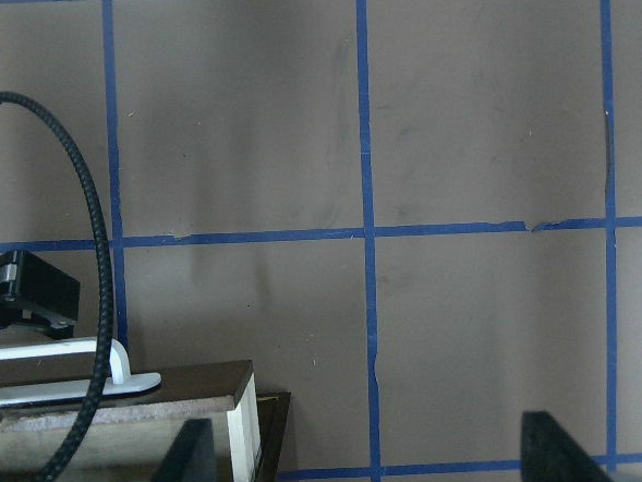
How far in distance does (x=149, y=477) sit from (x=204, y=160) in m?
0.28

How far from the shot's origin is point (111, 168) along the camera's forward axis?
48.8cm

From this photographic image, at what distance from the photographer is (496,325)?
1.642 feet

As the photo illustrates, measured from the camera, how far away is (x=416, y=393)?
1.650 feet

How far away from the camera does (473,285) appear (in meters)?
0.50

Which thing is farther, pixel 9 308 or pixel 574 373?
pixel 574 373

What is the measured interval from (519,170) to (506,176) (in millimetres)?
14

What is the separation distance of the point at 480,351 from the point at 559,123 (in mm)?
237

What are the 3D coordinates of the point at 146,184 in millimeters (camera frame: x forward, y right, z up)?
(490, -168, 54)

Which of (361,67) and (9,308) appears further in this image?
(361,67)

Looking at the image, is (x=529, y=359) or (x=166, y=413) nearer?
(x=166, y=413)

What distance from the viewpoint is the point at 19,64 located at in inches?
19.00

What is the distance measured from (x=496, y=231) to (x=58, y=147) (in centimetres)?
43.2

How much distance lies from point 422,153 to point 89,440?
0.37 meters

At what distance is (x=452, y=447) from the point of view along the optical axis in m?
0.51

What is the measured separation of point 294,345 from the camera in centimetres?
49.9

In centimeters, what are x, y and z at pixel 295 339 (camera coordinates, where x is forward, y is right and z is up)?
(49.9, -2.5, -9.7)

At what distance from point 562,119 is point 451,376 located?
0.903 ft

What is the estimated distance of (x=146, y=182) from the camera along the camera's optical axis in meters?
0.49

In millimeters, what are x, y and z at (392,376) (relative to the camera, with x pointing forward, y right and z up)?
(502, 71, -135)

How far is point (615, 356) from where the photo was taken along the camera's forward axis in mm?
503
